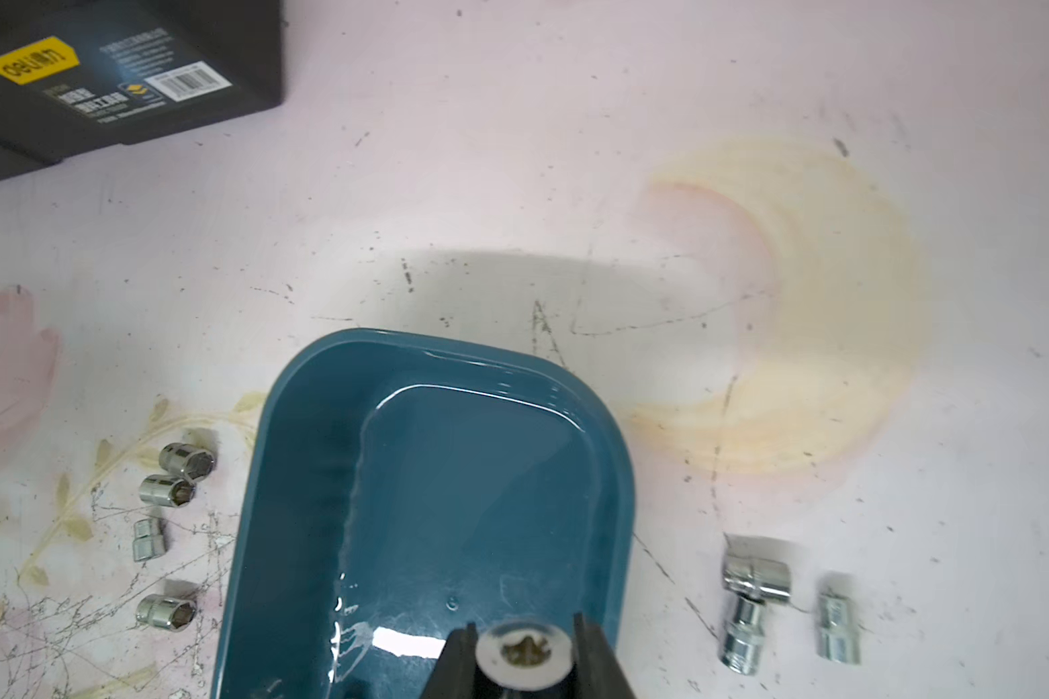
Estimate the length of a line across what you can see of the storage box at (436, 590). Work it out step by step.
Real size: about 16.5 cm
Edges: (233, 557), (620, 621)
Size in the image = sqrt((620 - 233)^2 + (621 - 557)^2) = 392 px
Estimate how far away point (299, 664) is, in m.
0.24
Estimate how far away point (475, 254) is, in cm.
25.2
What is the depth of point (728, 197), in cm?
22.0
